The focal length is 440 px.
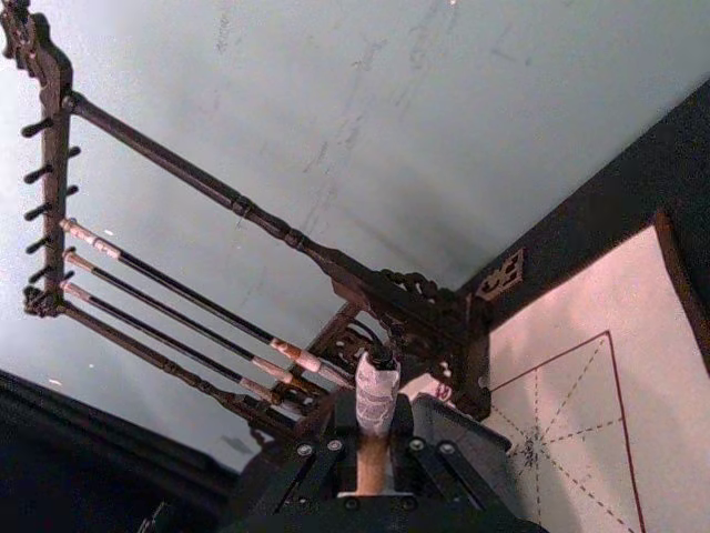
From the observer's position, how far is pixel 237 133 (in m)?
0.380

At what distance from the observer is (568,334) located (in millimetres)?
247

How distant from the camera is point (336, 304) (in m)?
0.506

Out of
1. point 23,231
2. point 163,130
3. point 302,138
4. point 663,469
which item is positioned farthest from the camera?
point 23,231

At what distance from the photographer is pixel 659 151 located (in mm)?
262

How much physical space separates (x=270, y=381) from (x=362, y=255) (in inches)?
12.84

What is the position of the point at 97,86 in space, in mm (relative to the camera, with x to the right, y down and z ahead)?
(-227, -161, 385)

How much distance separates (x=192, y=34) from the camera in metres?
0.330

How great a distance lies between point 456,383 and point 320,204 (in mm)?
209

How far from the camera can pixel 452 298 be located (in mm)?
338

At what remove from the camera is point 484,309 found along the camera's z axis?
33.9 cm

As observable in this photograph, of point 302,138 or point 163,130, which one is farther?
point 163,130

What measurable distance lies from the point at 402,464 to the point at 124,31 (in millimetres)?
376

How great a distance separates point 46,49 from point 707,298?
35.9cm

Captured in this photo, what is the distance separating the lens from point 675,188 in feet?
0.773

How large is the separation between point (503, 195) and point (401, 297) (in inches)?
5.04

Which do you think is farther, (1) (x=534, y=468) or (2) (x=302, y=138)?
(2) (x=302, y=138)

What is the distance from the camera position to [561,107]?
0.968 ft

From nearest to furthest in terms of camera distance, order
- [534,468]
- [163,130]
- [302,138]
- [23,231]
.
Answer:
[534,468] → [302,138] → [163,130] → [23,231]

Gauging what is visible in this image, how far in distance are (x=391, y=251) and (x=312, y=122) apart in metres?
0.143

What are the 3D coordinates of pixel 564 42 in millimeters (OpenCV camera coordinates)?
(132, -140, 270)

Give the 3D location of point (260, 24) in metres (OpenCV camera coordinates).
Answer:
(-0.066, -0.174, 0.312)
